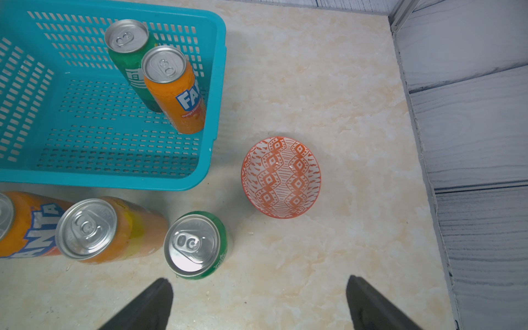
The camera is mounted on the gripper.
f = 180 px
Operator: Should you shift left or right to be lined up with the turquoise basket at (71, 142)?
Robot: Left.
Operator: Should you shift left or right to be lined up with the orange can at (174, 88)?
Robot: Left.
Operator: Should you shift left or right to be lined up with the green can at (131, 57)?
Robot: Left.
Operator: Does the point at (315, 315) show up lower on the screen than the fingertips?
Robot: Yes.
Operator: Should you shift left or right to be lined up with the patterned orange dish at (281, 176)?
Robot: Right.
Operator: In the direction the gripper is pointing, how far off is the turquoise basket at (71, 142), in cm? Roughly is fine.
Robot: 24cm.
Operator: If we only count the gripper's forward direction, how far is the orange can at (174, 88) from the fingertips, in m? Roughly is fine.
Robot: 0.19m.
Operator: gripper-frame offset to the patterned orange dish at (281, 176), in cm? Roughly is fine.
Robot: Right: 3cm / down: 5cm / forward: 21cm.
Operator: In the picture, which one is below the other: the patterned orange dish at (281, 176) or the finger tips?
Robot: The finger tips.
